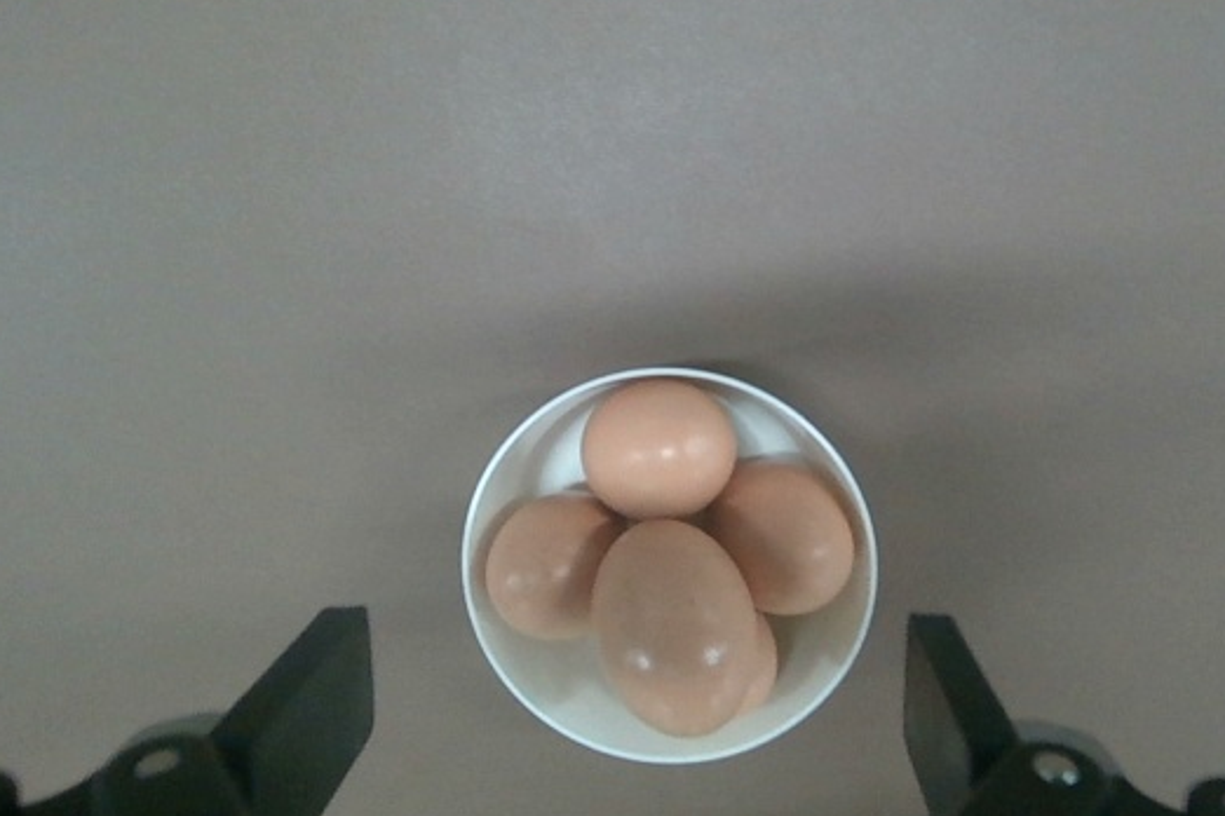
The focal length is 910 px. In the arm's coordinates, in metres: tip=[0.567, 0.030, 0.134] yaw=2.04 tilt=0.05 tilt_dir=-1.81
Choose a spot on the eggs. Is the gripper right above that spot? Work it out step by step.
Eggs: pixel (660, 444)
Spot straight below the gripper: (678, 492)
Error right in the image ≈ -0.005 m
Error up in the image ≈ 0.014 m
Image right, in the arm's axes = (cos(yaw), sin(yaw)) = (cos(2.04), sin(2.04)) = (-0.452, 0.892)
Image up, in the arm's axes = (-sin(yaw), cos(yaw)) = (-0.892, -0.452)
Move = error right · image right + error up · image up = -0.005 · (-0.452, 0.892) + 0.014 · (-0.892, -0.452) = (-0.010, -0.011) m
Goal = tip + move = (0.567, 0.030) + (-0.010, -0.011) = (0.557, 0.019) m
Length of the move = √((-0.010)² + (-0.011)²) = 0.015 m
Lined up (within 0.02 m)? 0.015 < 0.02, so yes
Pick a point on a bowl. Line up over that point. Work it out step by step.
Bowl: pixel (496, 641)
Spot straight below the gripper: (678, 492)
Error right in the image ≈ -0.055 m
Error up in the image ≈ -0.046 m
Image right, in the arm's axes = (cos(yaw), sin(yaw)) = (cos(2.04), sin(2.04)) = (-0.452, 0.892)
Image up, in the arm's axes = (-sin(yaw), cos(yaw)) = (-0.892, -0.452)
Move = error right · image right + error up · image up = -0.055 · (-0.452, 0.892) + (-0.046) · (-0.892, -0.452) = (0.066, -0.028) m
Goal = tip + move = (0.567, 0.030) + (0.066, -0.028) = (0.633, 0.002) m
Length of the move = √(0.066² + (-0.028)²) = 0.072 m
Lined up before moving (within 0.02 m)? 0.072 ≥ 0.02, so no
